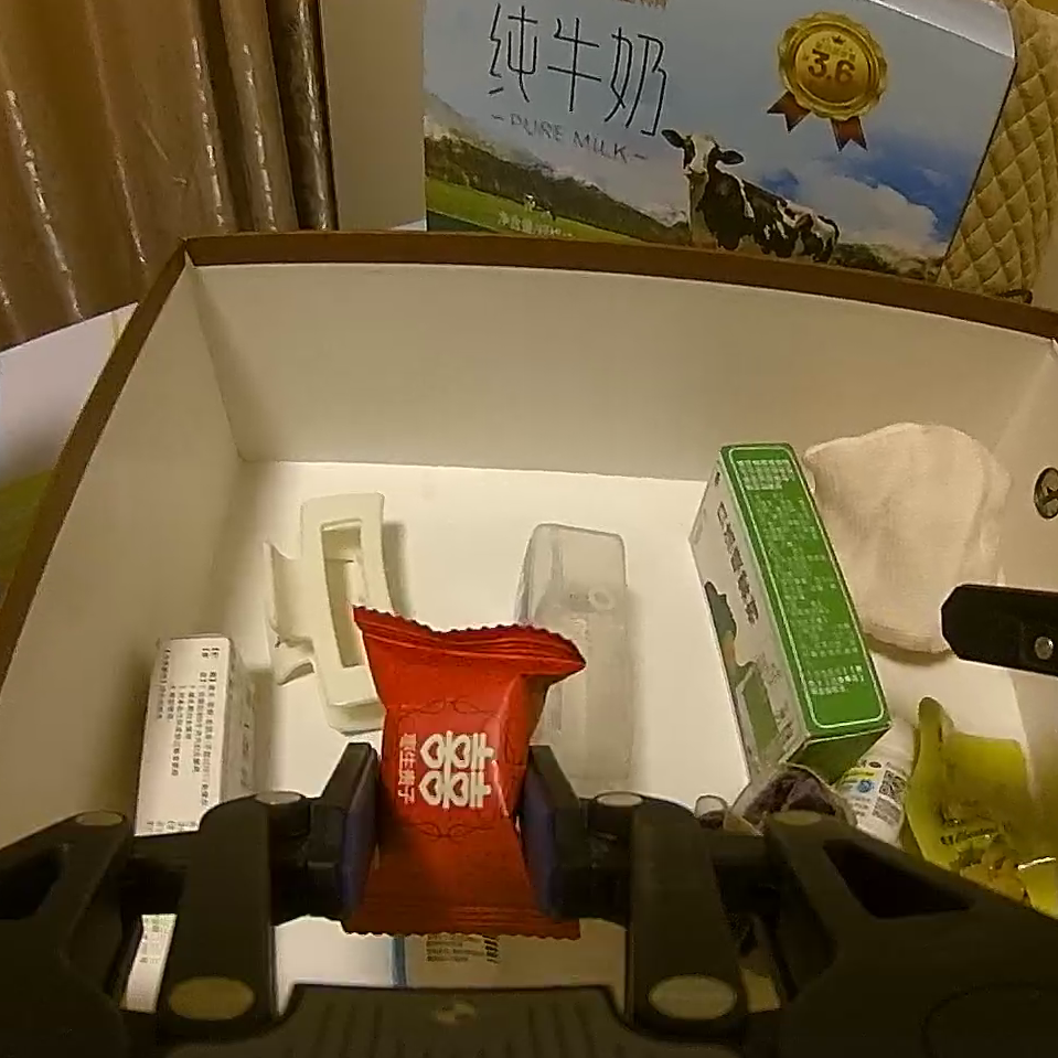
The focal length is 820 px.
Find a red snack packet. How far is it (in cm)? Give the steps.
Position in the image: (463, 697)
Endpoints: (461, 932), (469, 629)
Size in the image = sqrt((469 - 461)**2 + (932 - 629)**2) = 303 px
True size ~ 5.6 cm
Depth = focal length * true size / size in the image = 820 * 5.6 / 303 = 15.2 cm
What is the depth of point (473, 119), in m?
0.38
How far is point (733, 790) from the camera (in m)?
0.27
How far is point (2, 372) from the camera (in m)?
0.40
